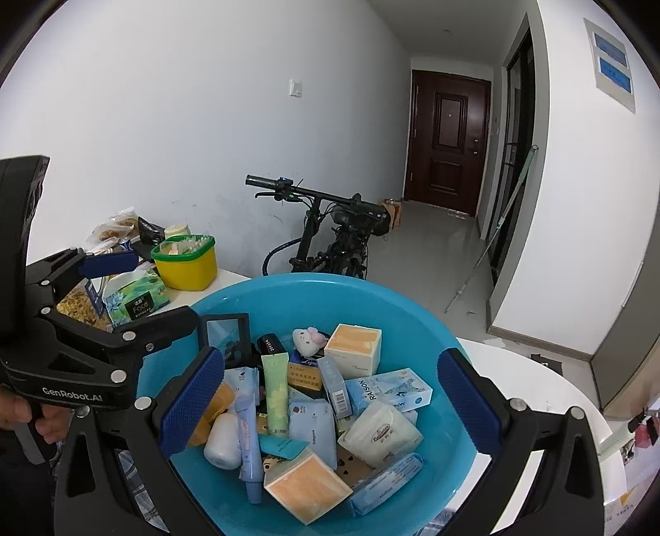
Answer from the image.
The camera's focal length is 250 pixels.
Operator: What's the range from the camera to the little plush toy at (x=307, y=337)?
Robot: 32.8 centimetres.
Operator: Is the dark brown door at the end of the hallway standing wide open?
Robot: No, it is closed.
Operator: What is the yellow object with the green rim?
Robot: A small plastic container
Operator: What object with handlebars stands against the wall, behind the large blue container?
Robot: A bicycle
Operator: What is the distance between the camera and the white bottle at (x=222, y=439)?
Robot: 19.6 centimetres.
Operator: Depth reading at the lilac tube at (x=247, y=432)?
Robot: 19.3 centimetres.
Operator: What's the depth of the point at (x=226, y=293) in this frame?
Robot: 32.6 centimetres.
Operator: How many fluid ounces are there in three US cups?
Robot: There are 24 US fluid ounces in three US cups.
